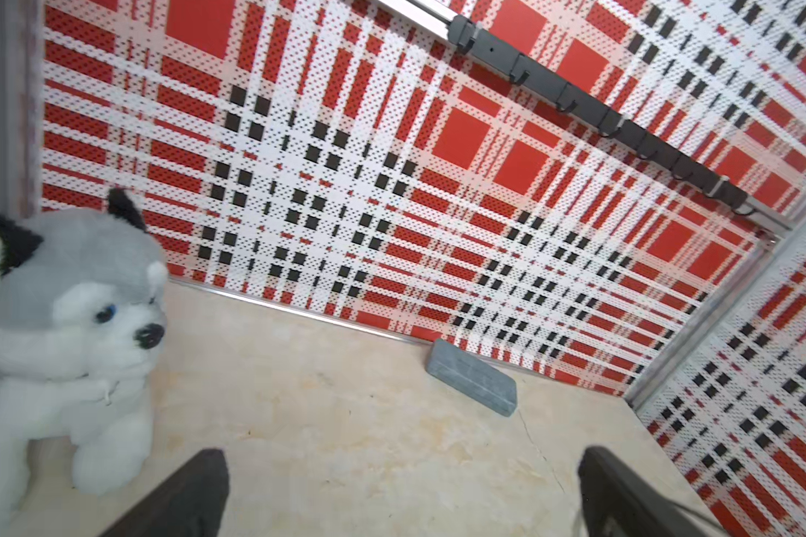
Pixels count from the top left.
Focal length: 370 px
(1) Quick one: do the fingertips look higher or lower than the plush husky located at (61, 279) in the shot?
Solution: In the shot, the fingertips appear lower than the plush husky located at (61, 279).
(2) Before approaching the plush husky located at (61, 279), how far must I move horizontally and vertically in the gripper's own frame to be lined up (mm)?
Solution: It's 208 mm to the left and 25 mm down.
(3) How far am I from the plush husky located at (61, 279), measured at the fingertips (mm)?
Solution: My estimate: 249 mm.
